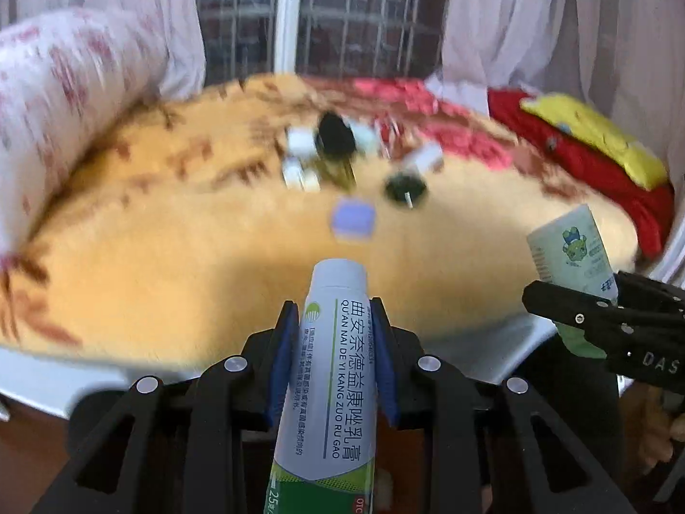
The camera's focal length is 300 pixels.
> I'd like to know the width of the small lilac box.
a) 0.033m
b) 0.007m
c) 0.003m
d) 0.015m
a) 0.033m
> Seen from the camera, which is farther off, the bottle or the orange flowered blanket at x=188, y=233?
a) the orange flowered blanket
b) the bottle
a) the orange flowered blanket
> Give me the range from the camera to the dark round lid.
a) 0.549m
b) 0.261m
b) 0.261m
